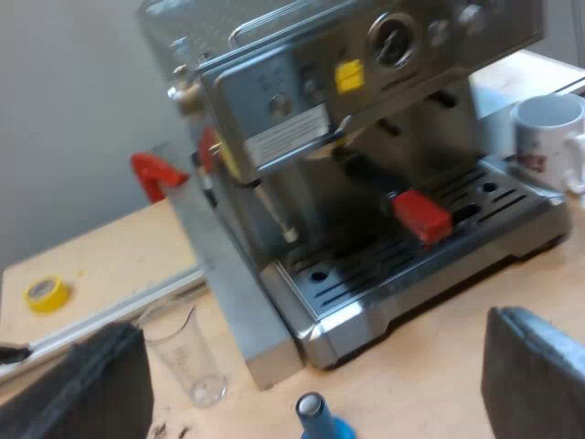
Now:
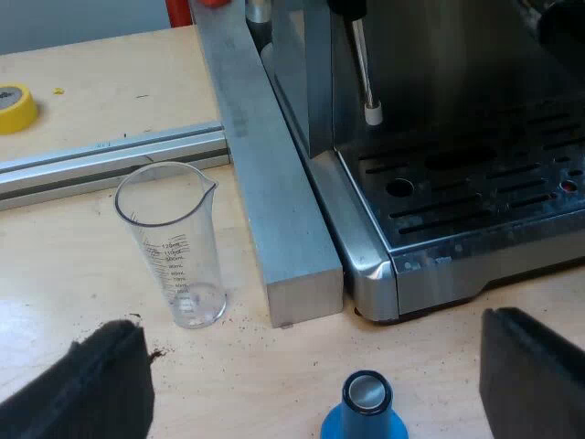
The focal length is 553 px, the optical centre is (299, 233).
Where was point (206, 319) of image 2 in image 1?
[214, 398]
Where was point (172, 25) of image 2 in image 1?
[151, 202]
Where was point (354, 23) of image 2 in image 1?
[255, 189]
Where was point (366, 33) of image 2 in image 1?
[267, 190]
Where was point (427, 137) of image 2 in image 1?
[332, 238]
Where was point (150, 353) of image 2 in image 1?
[182, 431]
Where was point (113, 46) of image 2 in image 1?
[112, 229]
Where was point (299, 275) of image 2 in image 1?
[264, 350]
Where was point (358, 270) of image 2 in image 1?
[302, 336]
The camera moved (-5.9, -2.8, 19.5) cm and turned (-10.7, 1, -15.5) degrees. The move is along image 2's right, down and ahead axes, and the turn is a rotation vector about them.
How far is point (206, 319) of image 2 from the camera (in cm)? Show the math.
Match in image 1: (214, 398)
Lens distortion: small
With the camera's turn undone = (214, 398) rotated by (10.7, -1, 15.5) degrees = (181, 263)
Parallax in y = 263 - 319 = -56 px
Pixels from centre = 263 - 233 = 30 px
Depth = (focal length * move down - pixels from centre * move ahead) / parallax = (553 * (-2.8) - 30 * 19.5) / (-56) = (-1548.4 - 585) / (-56) = -2133.4 / (-56) = 38.1 cm
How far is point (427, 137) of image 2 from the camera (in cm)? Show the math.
Match in image 1: (332, 238)
Lens distortion: small
With the camera's turn undone = (332, 238) rotated by (10.7, -1, 15.5) degrees = (334, 143)
Parallax in x = 334 - 427 = -93 px
Pixels from centre = 334 - 299 = 35 px
Depth = (focal length * move right - pixels from centre * move ahead) / parallax = (553 * (-5.9) - 35 * 19.5) / (-93) = (-3262.7 - 682.5) / (-93) = -3945.2 / (-93) = 42.4 cm
